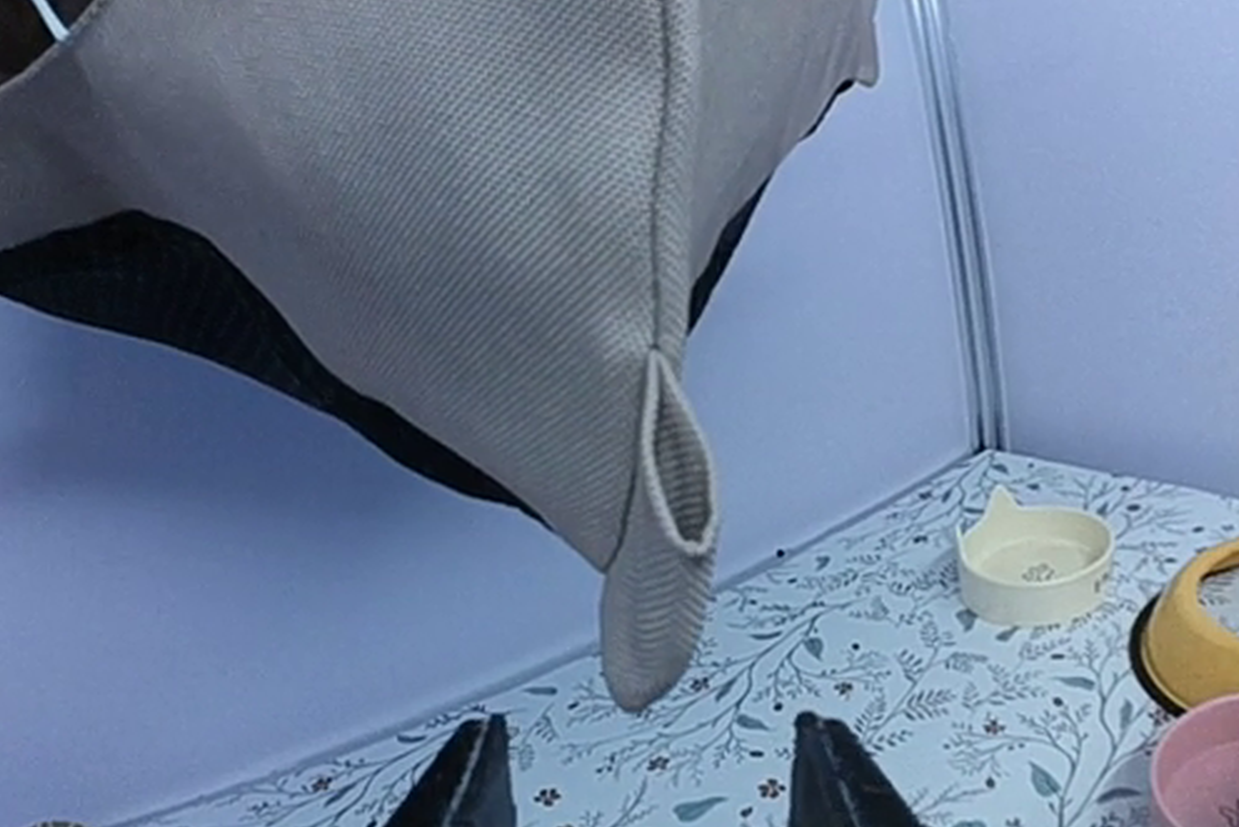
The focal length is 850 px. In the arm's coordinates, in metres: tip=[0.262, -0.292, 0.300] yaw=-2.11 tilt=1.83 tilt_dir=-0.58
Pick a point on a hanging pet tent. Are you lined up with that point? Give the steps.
Hanging pet tent: pixel (483, 113)
Spot straight below the gripper: (652, 757)
Offset right in the image ≈ -0.005 m
Offset up in the image ≈ 0.004 m
Image right, in the arm's axes = (cos(yaw), sin(yaw)) = (cos(-2.11), sin(-2.11)) = (-0.513, -0.858)
Image up, in the arm's axes = (-sin(yaw), cos(yaw)) = (0.858, -0.513)
Move = offset right × image right + offset up × image up = -0.005 × (-0.513, -0.858) + 0.004 × (0.858, -0.513) = (0.006, 0.002) m
Goal = tip + move = (0.262, -0.292) + (0.006, 0.002) = (0.268, -0.290) m
Distance to move = √(0.006² + 0.002²) = 0.006 m
Lined up (within 0.02 m)? 0.006 < 0.02, so yes
